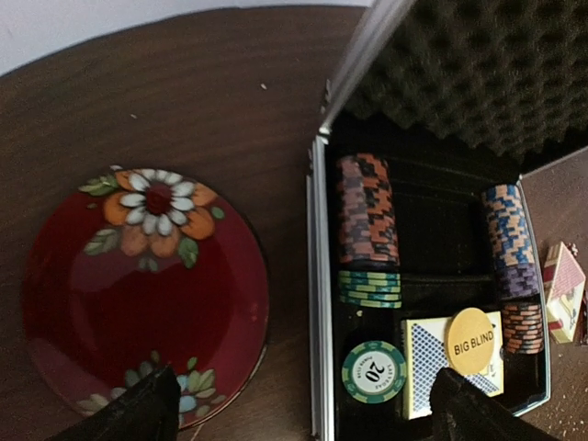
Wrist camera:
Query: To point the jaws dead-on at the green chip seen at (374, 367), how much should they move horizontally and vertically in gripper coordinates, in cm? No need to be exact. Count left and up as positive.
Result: (-4, -6)
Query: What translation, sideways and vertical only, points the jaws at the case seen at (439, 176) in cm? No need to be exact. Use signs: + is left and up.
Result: (-10, +3)
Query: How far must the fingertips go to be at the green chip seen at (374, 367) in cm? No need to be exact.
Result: 9
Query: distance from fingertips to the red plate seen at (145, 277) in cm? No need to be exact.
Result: 12
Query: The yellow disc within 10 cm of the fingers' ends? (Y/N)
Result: N.
